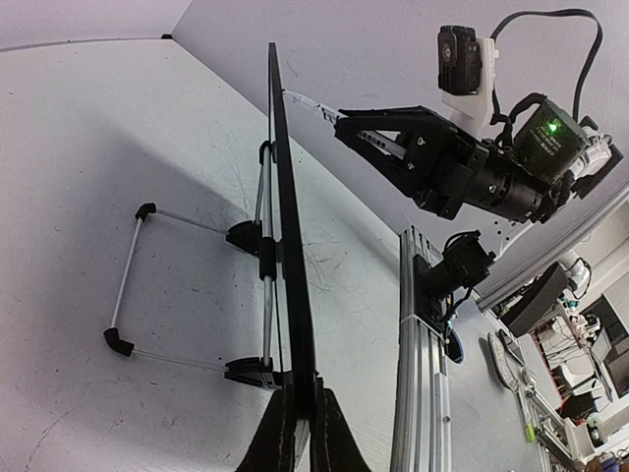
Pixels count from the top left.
So how far away from us is the spot at column 544, row 64 in this picture (millimeters)?
Approx. 518 mm.
Let me know the depth of the spot at column 539, row 126. Give it in millimeters.
Approx. 217 mm.
Camera distance of the spot at column 523, row 360 (millimeters)?
Approx. 786 mm.
Where along the depth axis is the spot at column 85, row 303, counting from the camera (millimeters)?
Approx. 216 mm.
